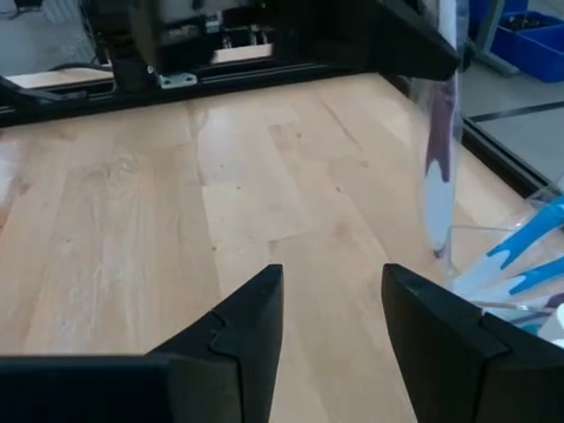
quick check: the toothbrush near (x=561, y=207) left or right of the tool tip
(1) right
(2) left
1

What forward distance along the tool axis separates the fingertips from the toothbrush near (x=561, y=207)?
(1) 10 centimetres
(2) 16 centimetres
(3) 6 centimetres
1

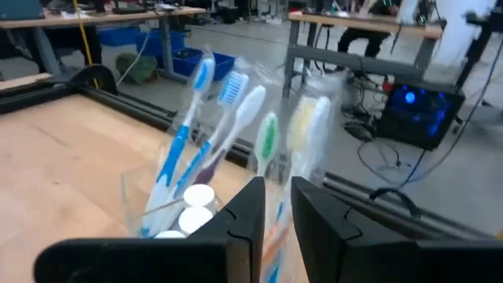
quick check: the handle near (x=182, y=134) left or right of the tool tip
(1) left
(2) right
1

What forward distance along the tool axis separates the fingertips from the green toothbrush near (x=268, y=136)?
(1) 9 centimetres
(2) 5 centimetres
2

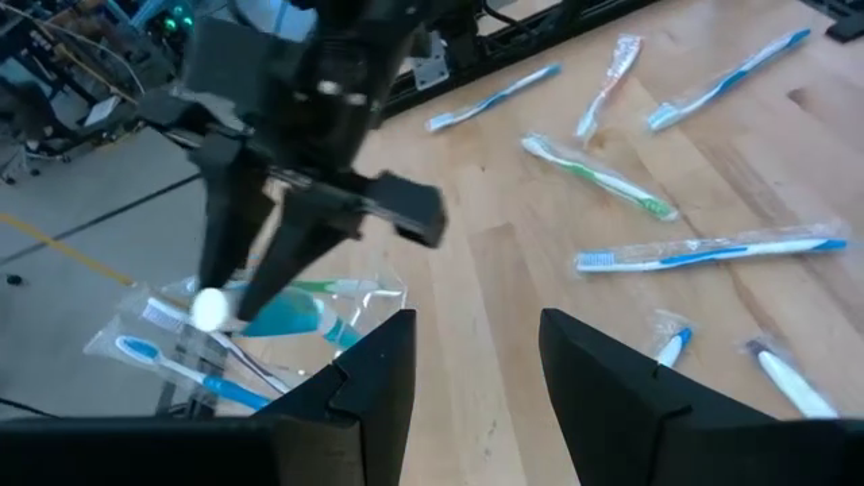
quick check: the white cap near (x=211, y=309) left or right of the tool tip
(1) right
(2) left
2

What forward distance along the tool axis separates the fingertips from the white cap near (x=211, y=309)?
(1) 7 centimetres
(2) 10 centimetres
2

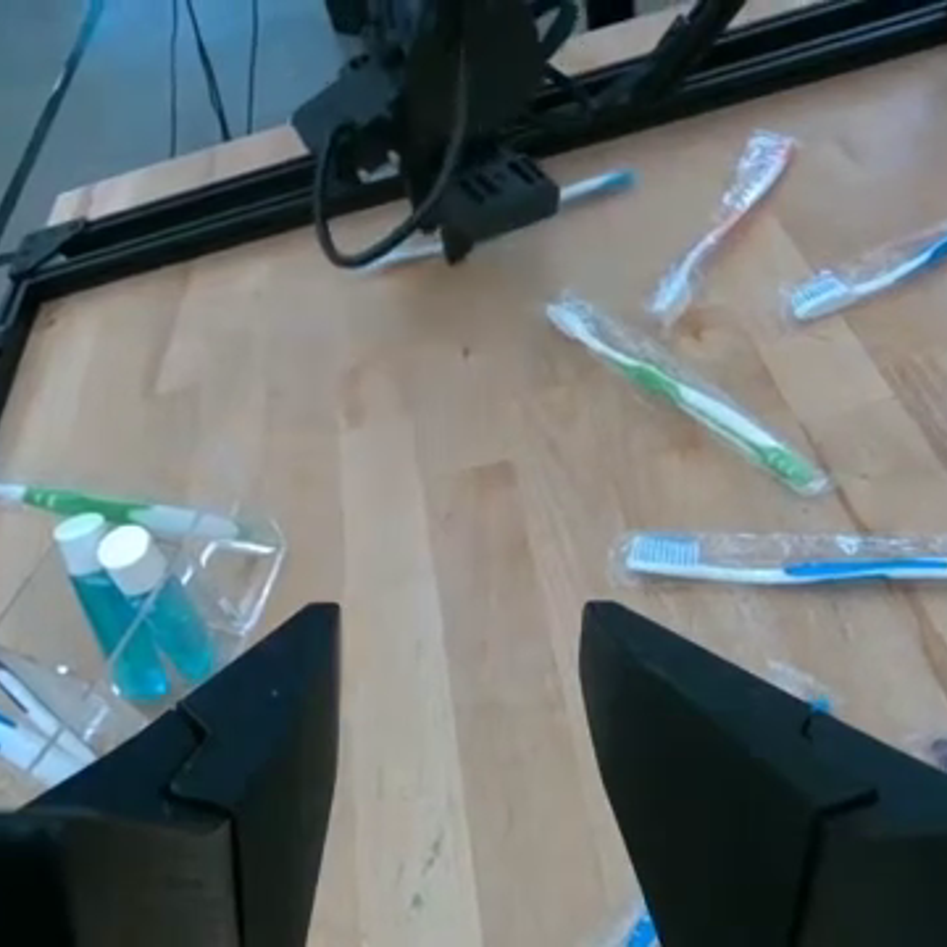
quick check: the green-bristled toothbrush near (x=661, y=377) left or right of the tool tip
(1) left
(2) right
2

What forward distance along the tool axis separates the fingertips from the white cap near (x=127, y=553)?
(1) 4 centimetres
(2) 23 centimetres
(3) 13 centimetres
(4) 7 centimetres
2

